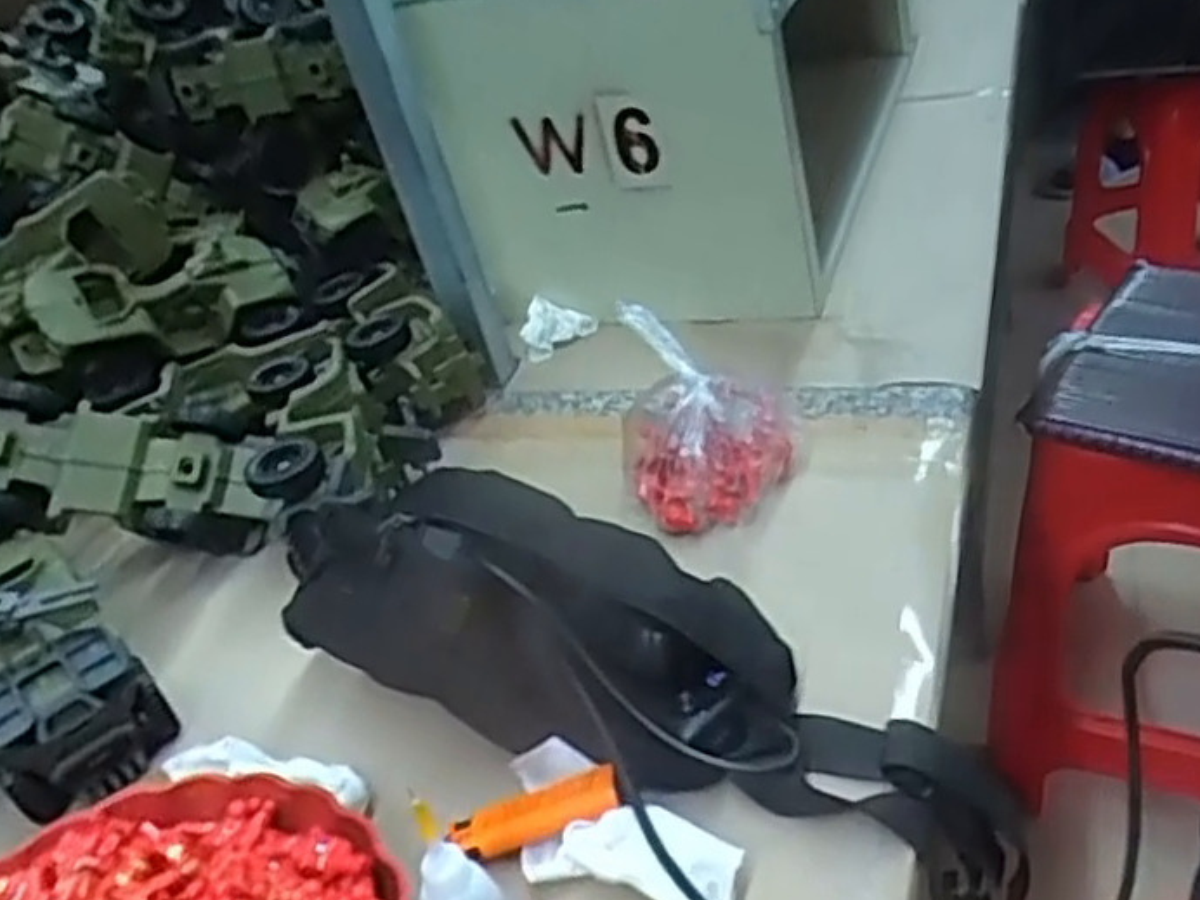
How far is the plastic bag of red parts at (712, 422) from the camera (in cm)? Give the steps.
Opposite edges: (661, 320), (661, 530)
Actual span ≈ 12.3 cm
Span in pixels = 530 − 320 = 210 px
Focal length ≈ 1120 px
Depth = focal length × actual span / span in pixels = 1120 × 12.3 / 210 = 65.6 cm
